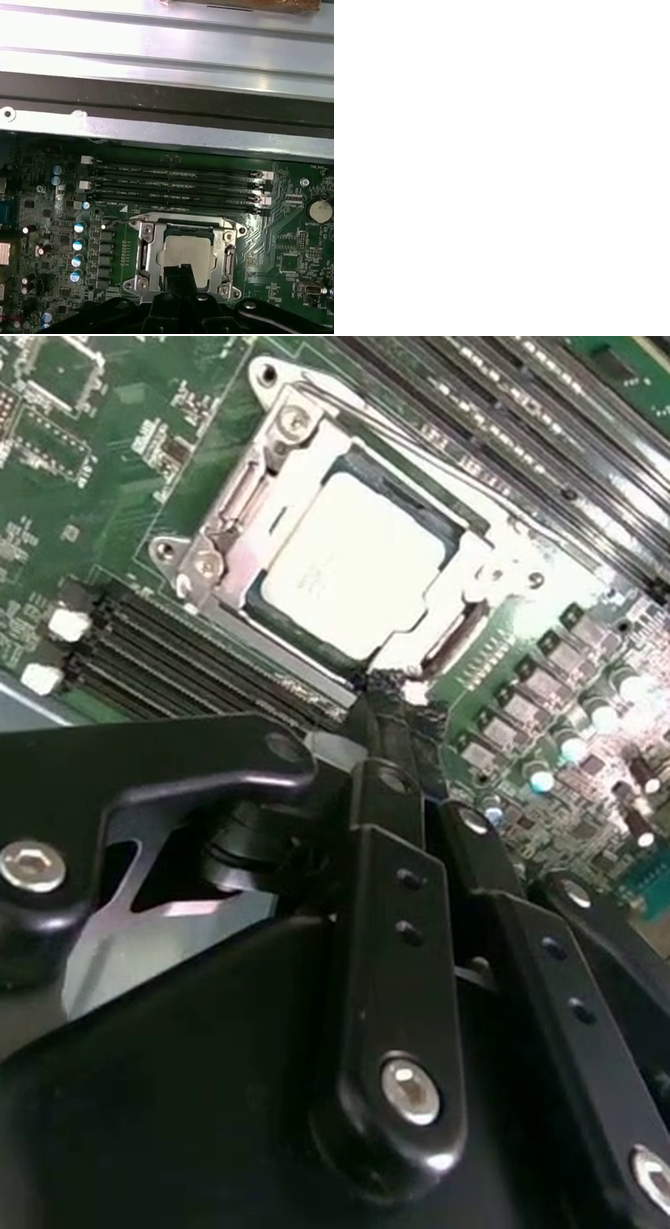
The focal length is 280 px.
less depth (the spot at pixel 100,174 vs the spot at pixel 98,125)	spot at pixel 98,125
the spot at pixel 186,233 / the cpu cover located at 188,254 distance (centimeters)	1.7
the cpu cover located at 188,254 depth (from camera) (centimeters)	23.0
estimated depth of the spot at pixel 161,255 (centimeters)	23.0
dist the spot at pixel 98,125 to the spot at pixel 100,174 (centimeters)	14.8
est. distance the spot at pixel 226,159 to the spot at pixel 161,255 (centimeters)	9.9
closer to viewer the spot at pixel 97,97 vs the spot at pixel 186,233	spot at pixel 97,97
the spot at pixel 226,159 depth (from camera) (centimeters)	23.9
